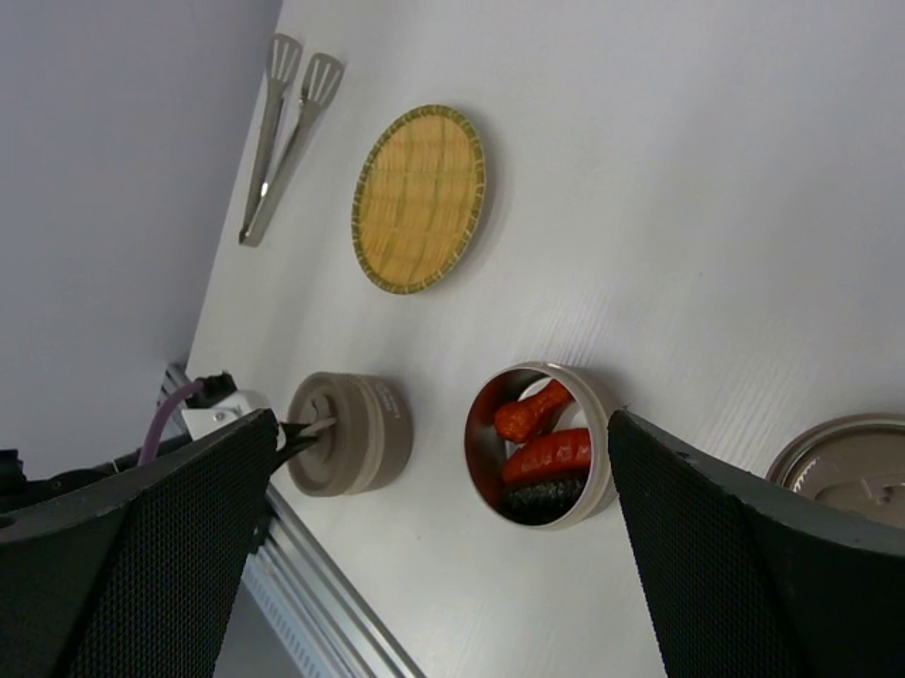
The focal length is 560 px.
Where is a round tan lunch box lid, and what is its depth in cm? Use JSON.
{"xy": [843, 465], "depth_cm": 29.4}
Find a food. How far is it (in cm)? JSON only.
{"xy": [523, 420], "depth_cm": 40.3}
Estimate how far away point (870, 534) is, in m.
0.070
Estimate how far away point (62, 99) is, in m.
0.702
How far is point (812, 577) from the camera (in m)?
0.067
